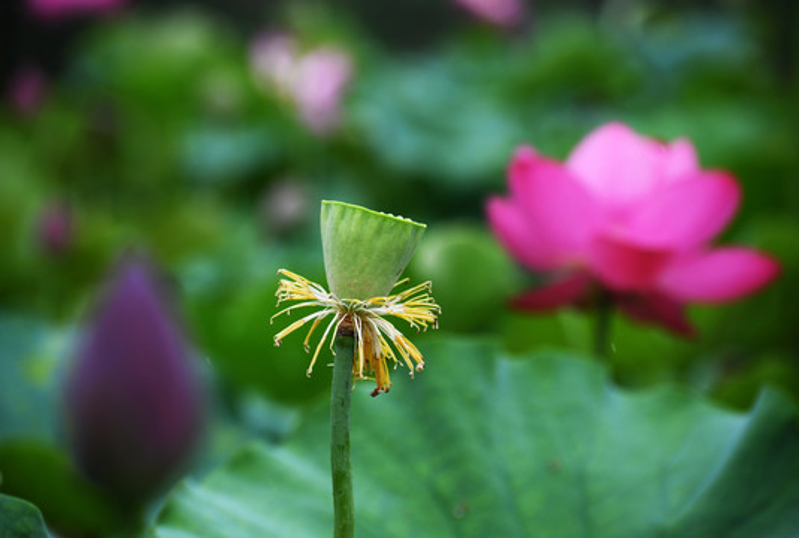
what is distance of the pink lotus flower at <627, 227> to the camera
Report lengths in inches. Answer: 34.0in
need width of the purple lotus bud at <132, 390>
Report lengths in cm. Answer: 6.3cm
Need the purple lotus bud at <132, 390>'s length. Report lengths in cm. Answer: 11.3cm
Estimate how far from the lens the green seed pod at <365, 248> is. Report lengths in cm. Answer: 52.1cm
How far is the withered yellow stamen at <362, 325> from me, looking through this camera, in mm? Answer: 534mm
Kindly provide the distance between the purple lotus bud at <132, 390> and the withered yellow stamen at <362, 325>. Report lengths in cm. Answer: 16.2cm
